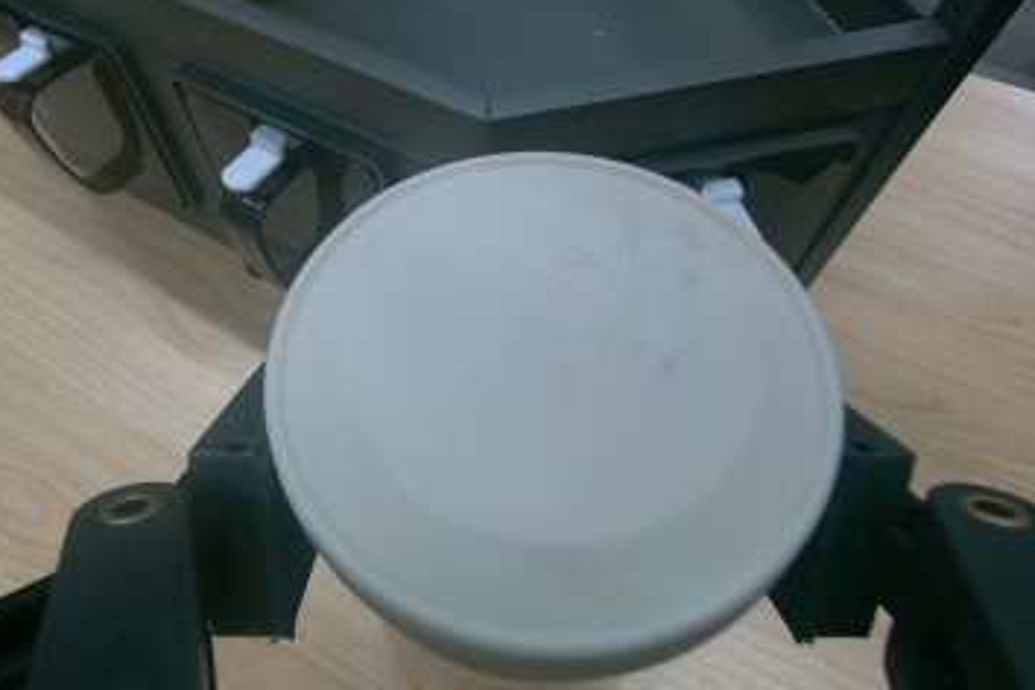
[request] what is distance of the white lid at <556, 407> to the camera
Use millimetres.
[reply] roughly 69 millimetres
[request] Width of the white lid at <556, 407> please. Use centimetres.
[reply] roughly 6.3 centimetres
